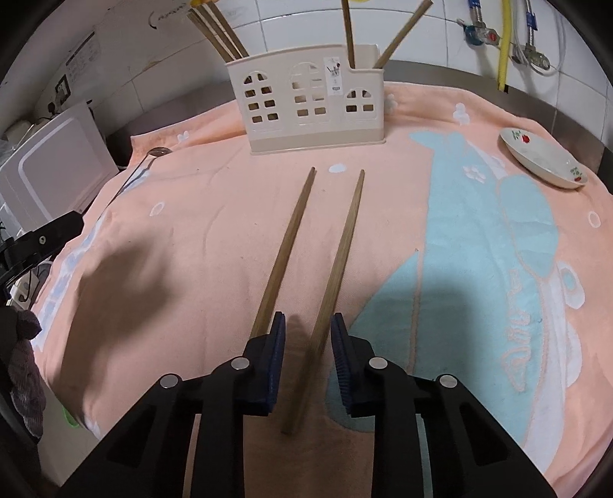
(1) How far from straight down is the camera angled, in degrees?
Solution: 43
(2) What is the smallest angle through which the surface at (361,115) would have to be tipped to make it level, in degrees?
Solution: 88
